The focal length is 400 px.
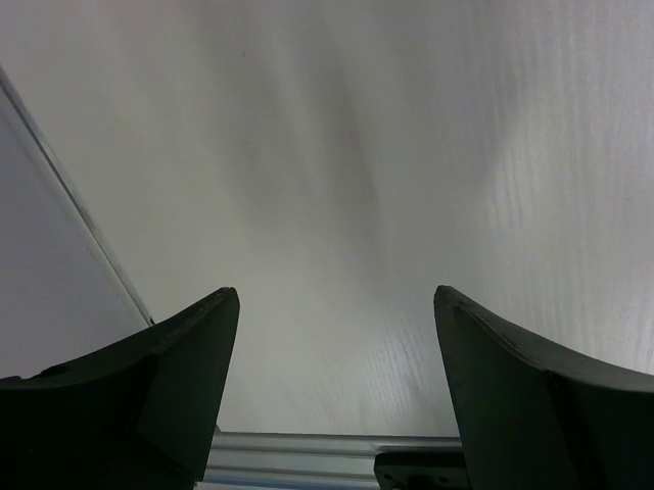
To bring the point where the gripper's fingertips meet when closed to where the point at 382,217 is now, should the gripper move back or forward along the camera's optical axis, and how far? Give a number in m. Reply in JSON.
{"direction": "forward", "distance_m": 0.050}

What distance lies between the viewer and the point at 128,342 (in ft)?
0.303

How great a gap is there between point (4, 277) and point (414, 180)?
280 mm

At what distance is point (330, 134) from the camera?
0.184 metres

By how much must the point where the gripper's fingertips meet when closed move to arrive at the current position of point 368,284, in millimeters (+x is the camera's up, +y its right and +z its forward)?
(-2, 19, 73)

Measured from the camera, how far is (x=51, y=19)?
0.619 ft

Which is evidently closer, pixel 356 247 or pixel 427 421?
pixel 356 247

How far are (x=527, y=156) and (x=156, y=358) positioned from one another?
0.160 meters

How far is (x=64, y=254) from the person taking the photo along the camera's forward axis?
0.952ft

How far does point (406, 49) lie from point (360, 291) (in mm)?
125

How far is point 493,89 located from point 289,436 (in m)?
0.284

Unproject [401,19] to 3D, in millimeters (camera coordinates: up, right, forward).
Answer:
(88, 27, 154)

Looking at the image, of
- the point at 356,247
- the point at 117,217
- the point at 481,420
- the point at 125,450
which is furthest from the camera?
the point at 117,217

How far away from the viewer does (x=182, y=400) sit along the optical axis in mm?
97

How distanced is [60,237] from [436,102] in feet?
0.887

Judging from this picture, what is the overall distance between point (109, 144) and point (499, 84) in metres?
0.197

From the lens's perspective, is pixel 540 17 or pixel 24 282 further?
pixel 24 282

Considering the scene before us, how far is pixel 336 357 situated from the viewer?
257 mm

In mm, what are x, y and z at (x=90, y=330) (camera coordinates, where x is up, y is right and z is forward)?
(-68, -194, 317)

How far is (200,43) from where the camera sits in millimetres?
177

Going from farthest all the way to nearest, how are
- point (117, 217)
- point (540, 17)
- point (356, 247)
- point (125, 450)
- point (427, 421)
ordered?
point (427, 421) → point (117, 217) → point (356, 247) → point (540, 17) → point (125, 450)

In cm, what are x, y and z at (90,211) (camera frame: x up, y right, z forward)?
(2.1, -15.0, 24.6)

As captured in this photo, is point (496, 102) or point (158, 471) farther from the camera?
point (496, 102)

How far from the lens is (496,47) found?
0.151 meters

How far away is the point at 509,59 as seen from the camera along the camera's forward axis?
0.153m

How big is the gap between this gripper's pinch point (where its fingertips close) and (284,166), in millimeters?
80

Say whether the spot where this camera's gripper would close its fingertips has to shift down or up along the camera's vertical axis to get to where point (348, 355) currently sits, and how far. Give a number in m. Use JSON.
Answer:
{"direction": "down", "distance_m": 0.051}
